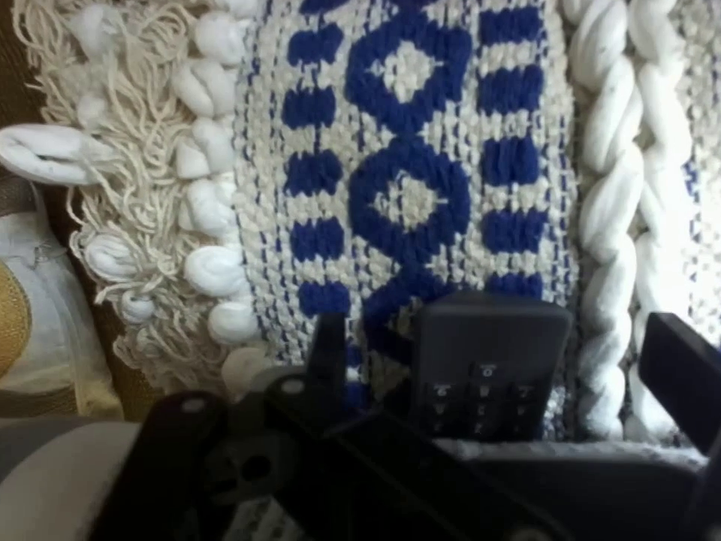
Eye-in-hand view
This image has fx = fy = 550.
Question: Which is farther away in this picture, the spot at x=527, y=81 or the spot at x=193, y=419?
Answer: The spot at x=527, y=81

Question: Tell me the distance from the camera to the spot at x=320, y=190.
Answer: 0.184 meters

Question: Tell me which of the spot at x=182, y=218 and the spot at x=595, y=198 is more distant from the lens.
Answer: The spot at x=182, y=218

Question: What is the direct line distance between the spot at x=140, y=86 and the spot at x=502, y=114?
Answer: 0.119 meters

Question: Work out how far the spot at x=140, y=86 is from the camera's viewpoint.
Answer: 0.187 meters

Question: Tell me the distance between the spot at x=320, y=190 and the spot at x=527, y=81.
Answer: 0.073 meters

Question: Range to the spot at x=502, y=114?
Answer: 0.167 meters

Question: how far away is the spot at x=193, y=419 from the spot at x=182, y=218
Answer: 0.095 meters

